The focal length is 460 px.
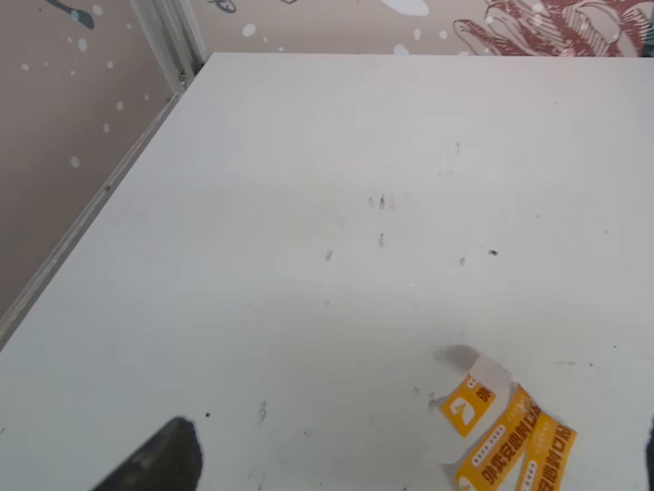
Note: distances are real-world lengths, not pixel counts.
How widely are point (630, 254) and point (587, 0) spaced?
0.29m

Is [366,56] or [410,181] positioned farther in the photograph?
[366,56]

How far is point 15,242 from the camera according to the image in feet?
1.43

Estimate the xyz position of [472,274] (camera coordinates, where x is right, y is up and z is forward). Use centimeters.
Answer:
(10.4, -1.8, 31.7)

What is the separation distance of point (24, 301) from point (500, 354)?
0.39 meters

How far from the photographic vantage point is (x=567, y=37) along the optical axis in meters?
0.46

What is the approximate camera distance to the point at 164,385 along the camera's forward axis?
1.042 ft

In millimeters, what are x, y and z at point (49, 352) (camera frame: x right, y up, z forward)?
(-172, -60, 349)

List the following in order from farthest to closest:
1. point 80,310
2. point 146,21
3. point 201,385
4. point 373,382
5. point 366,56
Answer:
point 146,21, point 366,56, point 80,310, point 201,385, point 373,382

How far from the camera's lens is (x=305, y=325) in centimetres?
32.1

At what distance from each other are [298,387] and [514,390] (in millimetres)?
128

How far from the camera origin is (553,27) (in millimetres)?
458

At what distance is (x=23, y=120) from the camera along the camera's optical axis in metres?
0.43

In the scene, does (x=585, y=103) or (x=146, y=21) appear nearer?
(x=585, y=103)

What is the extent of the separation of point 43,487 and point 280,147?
26.6cm

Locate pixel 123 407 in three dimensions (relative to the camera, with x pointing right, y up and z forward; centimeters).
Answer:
(-11.4, -8.6, 31.5)

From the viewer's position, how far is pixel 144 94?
1.834 ft

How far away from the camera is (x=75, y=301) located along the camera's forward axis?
0.37 meters

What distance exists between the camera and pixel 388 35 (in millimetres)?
515

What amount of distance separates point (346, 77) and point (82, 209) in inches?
11.16

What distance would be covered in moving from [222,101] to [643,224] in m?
0.41

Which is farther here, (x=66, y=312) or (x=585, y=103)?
(x=585, y=103)

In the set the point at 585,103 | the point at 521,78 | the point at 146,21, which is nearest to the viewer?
the point at 585,103
